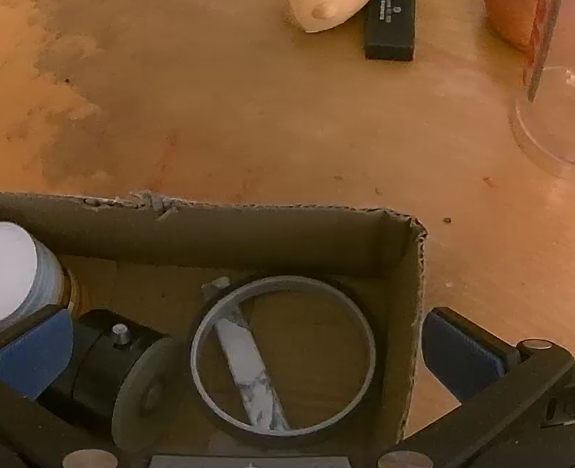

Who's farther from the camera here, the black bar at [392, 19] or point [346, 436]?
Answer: The black bar at [392, 19]
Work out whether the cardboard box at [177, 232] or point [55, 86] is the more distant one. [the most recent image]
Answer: Point [55, 86]
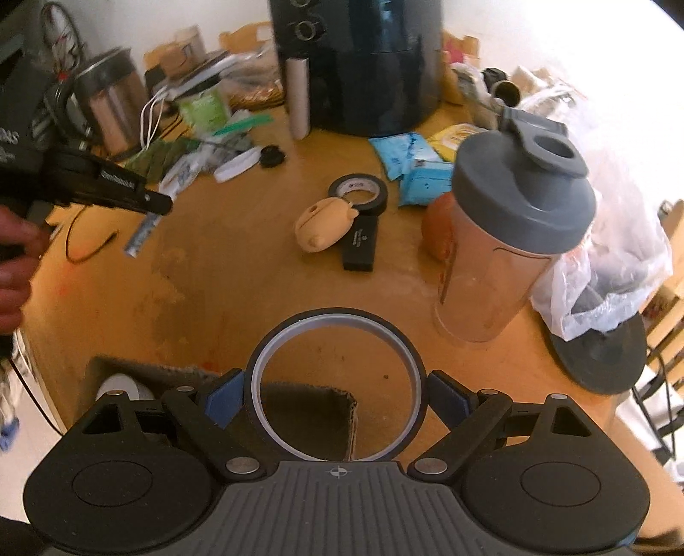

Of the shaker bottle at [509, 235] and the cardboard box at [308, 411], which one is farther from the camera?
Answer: The cardboard box
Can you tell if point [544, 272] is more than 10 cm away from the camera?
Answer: Yes
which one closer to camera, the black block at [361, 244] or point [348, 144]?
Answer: The black block at [361, 244]
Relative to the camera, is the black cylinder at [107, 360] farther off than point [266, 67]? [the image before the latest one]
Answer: No
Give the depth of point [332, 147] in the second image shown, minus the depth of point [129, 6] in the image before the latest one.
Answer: 7.8 cm
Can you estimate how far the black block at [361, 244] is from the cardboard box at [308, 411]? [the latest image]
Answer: Roughly 17.7 cm
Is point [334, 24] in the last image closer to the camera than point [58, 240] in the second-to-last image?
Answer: No
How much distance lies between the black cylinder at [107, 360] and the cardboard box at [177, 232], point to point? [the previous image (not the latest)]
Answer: Roughly 6.7 cm
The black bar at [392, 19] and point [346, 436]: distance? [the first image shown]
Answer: Roughly 25.1 cm
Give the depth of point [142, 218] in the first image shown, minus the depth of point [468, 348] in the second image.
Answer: -4.4 cm
